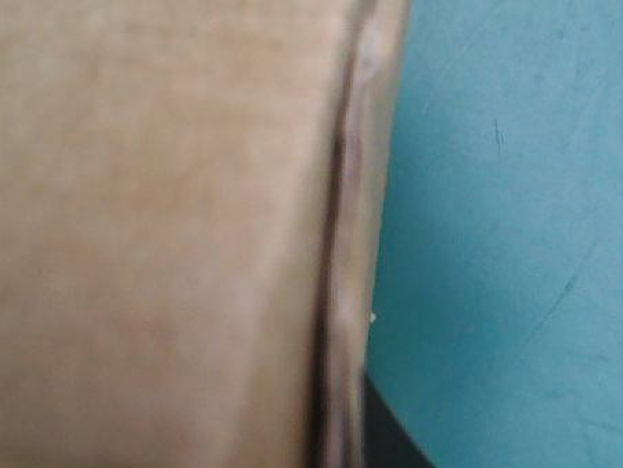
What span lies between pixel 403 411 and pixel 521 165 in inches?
3.57

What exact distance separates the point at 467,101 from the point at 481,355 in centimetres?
8.3

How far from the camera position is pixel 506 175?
22.2cm

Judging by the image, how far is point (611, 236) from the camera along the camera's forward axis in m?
0.218

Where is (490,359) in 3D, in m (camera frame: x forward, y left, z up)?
(0.226, -0.059, -0.041)

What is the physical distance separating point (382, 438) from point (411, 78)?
157 millimetres

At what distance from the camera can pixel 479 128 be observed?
0.223 meters

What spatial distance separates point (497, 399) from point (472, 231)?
56 millimetres

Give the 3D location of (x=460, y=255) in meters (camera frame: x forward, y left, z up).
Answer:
(0.226, -0.049, -0.007)

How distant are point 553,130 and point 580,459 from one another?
10.6 centimetres

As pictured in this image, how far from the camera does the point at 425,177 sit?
227 millimetres

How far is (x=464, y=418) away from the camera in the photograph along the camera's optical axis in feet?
0.750

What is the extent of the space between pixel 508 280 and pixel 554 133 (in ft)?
0.161

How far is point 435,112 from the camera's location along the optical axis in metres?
0.225

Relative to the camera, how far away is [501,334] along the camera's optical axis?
8.87 inches

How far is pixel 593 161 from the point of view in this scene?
8.58 inches

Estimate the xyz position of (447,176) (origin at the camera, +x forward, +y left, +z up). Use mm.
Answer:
(225, -45, 19)

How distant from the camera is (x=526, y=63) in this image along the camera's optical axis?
220mm
